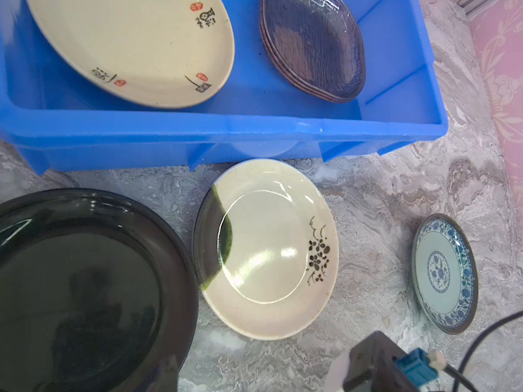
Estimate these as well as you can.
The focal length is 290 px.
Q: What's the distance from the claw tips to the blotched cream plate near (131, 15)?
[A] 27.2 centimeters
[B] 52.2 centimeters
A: A
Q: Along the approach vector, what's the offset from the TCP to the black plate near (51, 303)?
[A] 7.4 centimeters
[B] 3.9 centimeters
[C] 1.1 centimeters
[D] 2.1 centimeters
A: A
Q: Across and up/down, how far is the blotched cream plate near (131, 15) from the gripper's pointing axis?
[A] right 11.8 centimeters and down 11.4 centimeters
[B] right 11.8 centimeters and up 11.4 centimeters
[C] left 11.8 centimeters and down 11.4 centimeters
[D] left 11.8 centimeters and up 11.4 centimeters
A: D
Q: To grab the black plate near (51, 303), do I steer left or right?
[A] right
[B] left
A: B
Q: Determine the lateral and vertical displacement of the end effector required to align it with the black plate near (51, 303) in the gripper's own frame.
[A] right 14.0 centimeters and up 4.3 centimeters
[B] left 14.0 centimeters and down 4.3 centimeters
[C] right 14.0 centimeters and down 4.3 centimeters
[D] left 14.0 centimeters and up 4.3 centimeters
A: B
